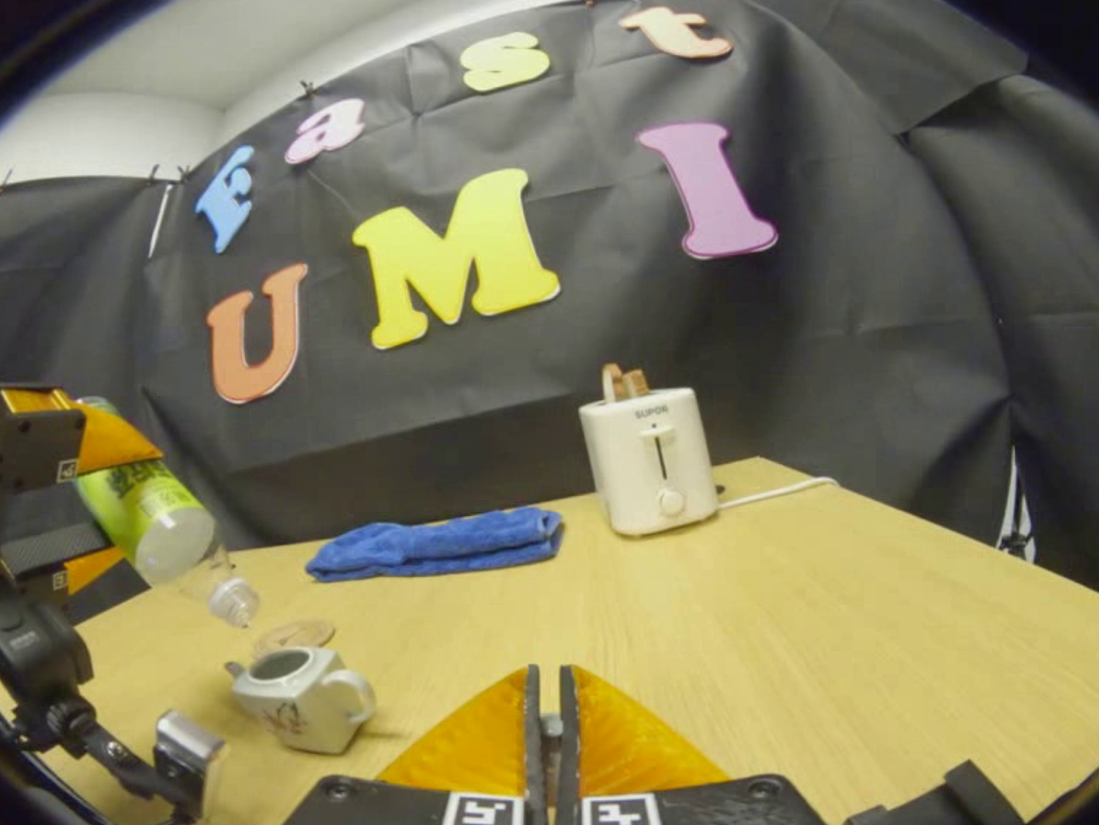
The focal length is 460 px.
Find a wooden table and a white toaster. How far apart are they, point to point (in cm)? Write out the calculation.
Wooden table: pixel (783, 614), depth ≈ 26.2 cm
White toaster: pixel (647, 463), depth ≈ 48.2 cm
Offset in the image plane ≈ 12.3 cm
Depth offset = 48.2 - 26.2 = 22.0 cm
Distance = √(offset in the image plane² + depth offset²) = √(12.3² + 22.0²) = 25.2 cm
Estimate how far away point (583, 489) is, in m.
0.76
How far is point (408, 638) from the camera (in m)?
0.35
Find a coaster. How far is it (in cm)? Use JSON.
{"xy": [295, 635], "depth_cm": 37.0}
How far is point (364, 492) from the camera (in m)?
0.82
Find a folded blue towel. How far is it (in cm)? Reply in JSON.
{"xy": [435, 542], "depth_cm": 52.3}
